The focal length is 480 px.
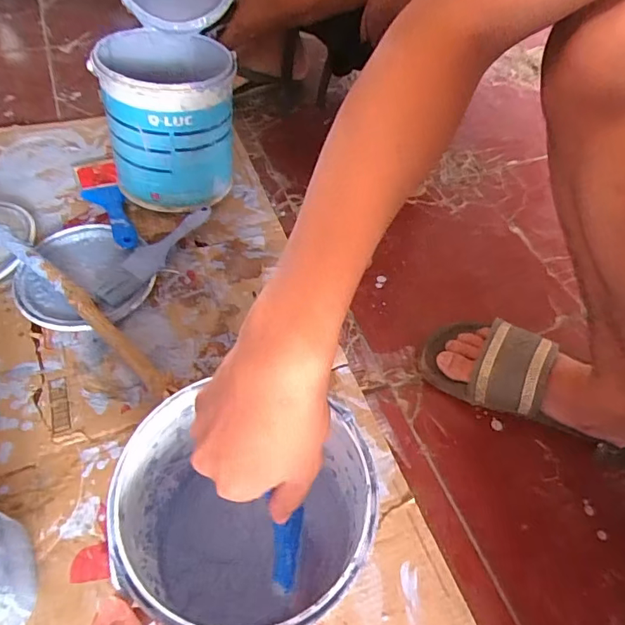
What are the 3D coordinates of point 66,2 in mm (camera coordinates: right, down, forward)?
(-575, -724, 1132)

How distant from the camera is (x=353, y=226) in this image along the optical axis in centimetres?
26.8

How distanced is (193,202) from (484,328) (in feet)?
1.465

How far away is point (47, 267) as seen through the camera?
0.621 meters

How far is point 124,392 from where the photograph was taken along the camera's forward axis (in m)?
0.564

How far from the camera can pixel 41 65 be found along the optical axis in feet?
3.328

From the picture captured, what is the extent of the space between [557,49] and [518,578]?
467 millimetres

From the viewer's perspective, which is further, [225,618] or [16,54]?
[16,54]

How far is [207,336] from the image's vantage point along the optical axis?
2.026 ft

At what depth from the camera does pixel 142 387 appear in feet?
1.859

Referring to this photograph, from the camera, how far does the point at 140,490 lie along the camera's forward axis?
1.249 ft

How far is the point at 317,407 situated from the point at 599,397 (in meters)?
0.391

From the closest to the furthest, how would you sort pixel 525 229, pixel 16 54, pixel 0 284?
pixel 0 284, pixel 525 229, pixel 16 54

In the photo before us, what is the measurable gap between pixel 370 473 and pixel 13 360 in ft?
1.536

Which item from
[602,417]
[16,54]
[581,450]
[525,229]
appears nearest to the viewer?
[602,417]

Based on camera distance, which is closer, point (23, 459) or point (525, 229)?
point (23, 459)

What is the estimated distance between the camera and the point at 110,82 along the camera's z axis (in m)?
0.597

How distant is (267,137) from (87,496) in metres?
0.662

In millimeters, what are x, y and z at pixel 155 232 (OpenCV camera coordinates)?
(-235, -120, 726)

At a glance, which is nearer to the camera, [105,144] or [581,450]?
[581,450]

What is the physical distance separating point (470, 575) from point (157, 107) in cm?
63.6

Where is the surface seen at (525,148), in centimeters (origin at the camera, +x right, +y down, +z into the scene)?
(40.3, -31.1, 91.7)

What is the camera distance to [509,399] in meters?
0.564
